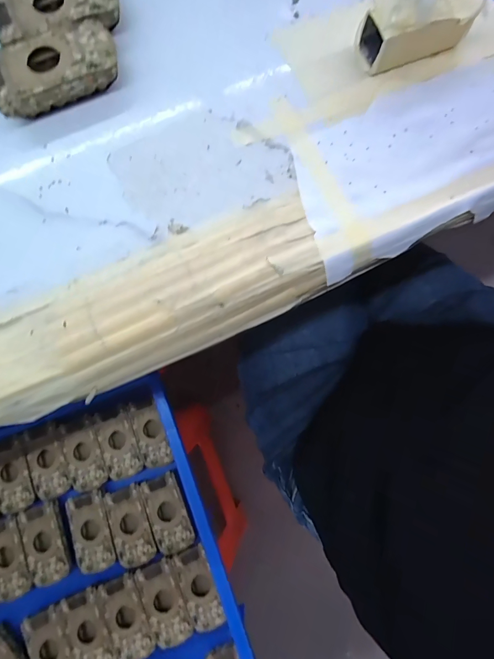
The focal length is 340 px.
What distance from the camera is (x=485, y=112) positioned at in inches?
9.79

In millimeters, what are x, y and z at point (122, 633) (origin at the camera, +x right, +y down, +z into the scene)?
(-158, 383, 468)

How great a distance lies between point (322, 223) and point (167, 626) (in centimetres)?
53.0

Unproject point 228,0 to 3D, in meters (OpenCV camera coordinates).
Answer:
(-0.016, -0.281, 0.268)

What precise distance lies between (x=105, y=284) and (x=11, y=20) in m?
0.218

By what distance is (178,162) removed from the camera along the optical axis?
9.86 inches

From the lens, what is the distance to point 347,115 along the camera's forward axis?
252 mm

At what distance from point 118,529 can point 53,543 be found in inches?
3.50

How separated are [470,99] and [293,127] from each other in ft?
0.459

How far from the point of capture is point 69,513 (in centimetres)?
48.8

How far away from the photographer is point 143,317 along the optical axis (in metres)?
0.231

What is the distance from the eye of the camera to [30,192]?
251mm

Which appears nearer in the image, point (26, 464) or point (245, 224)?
point (245, 224)

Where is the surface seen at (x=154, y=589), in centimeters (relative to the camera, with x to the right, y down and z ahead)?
(-12.0, 33.5, 47.4)

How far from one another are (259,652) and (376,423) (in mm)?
903

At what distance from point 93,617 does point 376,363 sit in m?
0.483

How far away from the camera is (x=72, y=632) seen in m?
0.469

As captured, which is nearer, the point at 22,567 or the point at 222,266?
the point at 222,266

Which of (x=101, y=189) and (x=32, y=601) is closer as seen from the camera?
(x=101, y=189)

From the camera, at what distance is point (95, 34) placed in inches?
9.52

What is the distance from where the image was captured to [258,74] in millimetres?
256
